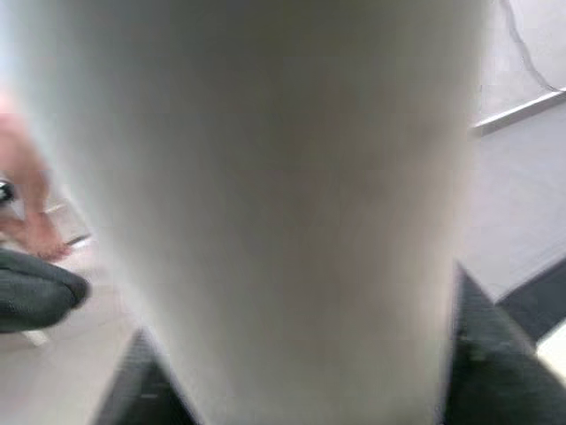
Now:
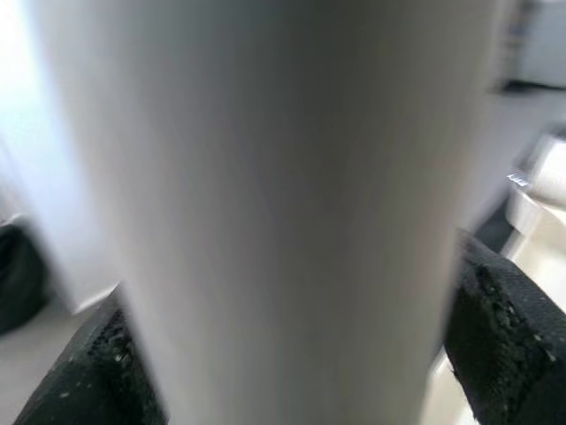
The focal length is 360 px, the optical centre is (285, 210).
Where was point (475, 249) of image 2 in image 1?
on the gripper
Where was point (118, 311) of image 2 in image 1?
on the gripper
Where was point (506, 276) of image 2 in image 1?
on the gripper
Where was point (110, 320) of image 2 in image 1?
on the gripper
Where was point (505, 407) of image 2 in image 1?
on the gripper
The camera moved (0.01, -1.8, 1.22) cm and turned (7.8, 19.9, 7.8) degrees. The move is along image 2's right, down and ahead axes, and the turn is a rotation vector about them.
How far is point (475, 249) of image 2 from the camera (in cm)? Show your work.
In image 1: it moves with the camera, so can't triangulate
Depth by eye ≈ 7.2 cm
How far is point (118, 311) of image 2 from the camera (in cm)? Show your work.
In image 1: it moves with the camera, so can't triangulate
Depth by eye ≈ 6.7 cm
